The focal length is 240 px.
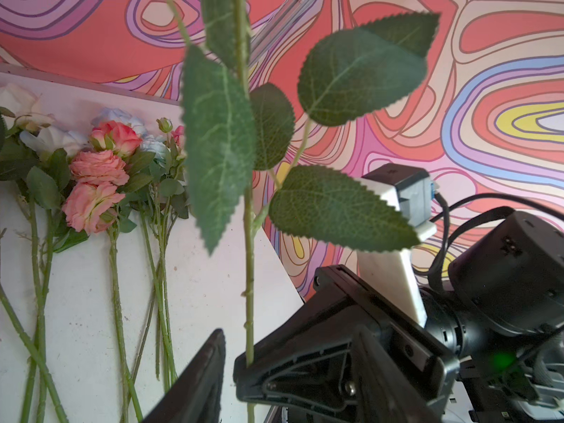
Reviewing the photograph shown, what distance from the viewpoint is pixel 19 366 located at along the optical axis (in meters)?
0.268

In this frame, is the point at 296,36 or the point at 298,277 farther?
the point at 298,277

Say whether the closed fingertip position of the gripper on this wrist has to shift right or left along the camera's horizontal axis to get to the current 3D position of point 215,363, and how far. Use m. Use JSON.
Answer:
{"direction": "left", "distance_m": 0.024}

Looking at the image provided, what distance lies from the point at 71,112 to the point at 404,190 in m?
0.568

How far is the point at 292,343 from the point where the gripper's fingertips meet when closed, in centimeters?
4.4

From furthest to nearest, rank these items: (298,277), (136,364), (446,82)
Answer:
(298,277)
(446,82)
(136,364)

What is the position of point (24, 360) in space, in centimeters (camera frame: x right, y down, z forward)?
(-28.6, 15.5, 27.2)

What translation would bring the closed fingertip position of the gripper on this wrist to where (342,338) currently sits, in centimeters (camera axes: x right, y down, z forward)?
(3.2, 1.6, 3.5)

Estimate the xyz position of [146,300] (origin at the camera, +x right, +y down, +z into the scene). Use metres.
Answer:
(-0.220, 0.135, 0.393)

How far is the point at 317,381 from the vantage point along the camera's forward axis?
0.149 meters

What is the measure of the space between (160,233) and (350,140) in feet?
1.631

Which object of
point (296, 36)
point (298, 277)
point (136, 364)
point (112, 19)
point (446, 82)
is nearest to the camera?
point (136, 364)

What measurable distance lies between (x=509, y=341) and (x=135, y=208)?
1.717 ft

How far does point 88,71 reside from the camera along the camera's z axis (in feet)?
1.615

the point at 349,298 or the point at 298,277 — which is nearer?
the point at 349,298

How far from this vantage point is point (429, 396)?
4.77 inches

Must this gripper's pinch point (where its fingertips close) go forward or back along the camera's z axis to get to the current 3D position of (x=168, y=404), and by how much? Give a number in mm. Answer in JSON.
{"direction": "back", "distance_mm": 33}

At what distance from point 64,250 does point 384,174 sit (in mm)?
426

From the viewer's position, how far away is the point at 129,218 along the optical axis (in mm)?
431

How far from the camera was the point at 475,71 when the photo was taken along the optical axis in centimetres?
49.1

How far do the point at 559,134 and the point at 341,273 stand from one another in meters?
0.608

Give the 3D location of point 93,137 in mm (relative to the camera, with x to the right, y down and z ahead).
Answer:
(-300, -110, 383)

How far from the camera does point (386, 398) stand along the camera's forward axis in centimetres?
6.5

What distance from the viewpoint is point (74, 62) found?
1.520ft

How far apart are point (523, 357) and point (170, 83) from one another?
793 millimetres

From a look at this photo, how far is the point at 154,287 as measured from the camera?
411mm

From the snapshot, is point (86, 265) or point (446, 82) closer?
point (86, 265)
